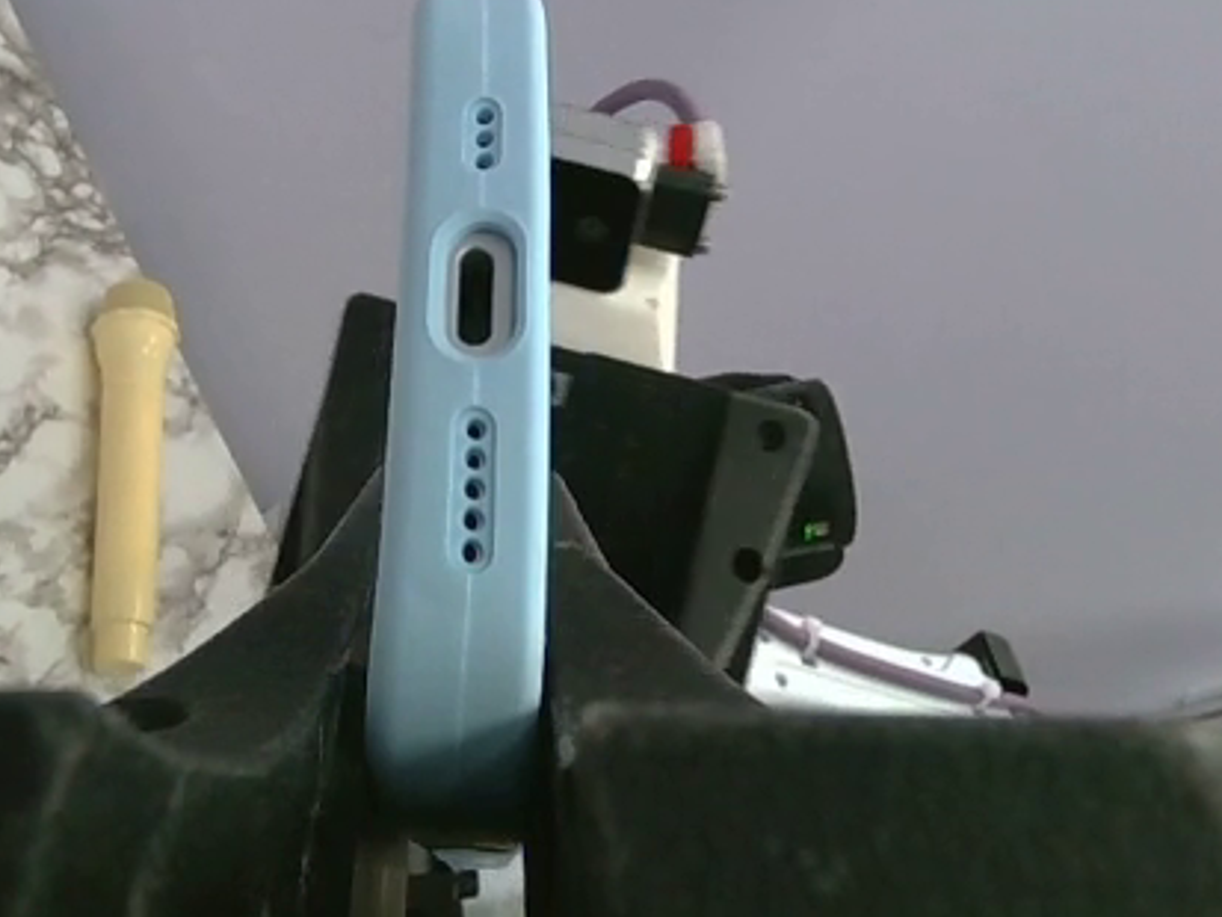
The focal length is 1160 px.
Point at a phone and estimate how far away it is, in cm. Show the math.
Location: (460, 619)
Opposite edges: (390, 406), (549, 417)
Span in the image = sqrt((549 - 390)^2 + (417 - 406)^2) = 159 px
True span: about 1.2 cm
Depth = focal length * true span / span in the image = 1160 * 1.2 / 159 = 8.8 cm
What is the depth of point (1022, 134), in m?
0.720
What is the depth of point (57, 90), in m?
0.778
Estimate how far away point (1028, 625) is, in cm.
81.0
